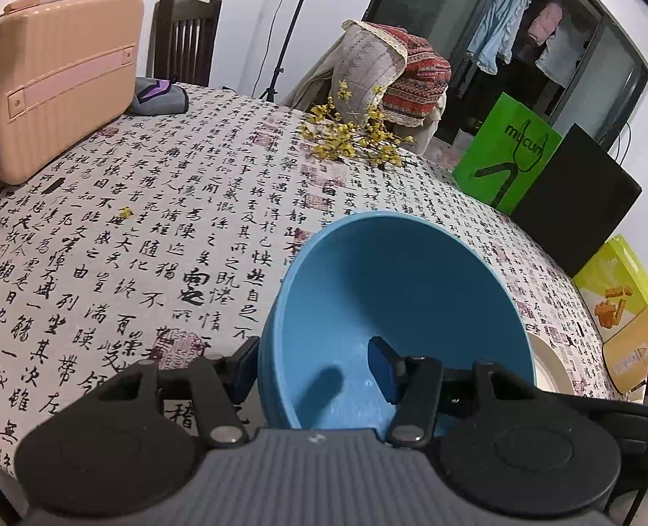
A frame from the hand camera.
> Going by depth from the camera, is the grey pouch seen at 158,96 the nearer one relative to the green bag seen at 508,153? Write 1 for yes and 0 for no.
1
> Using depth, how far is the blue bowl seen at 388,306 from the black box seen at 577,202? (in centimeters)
Just about 76.5 cm.
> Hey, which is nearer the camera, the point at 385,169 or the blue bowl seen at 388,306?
The blue bowl seen at 388,306 is closer to the camera.
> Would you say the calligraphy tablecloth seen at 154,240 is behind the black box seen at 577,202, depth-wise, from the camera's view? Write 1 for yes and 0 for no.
0
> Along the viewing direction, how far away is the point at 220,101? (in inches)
Close to 24.1 in.
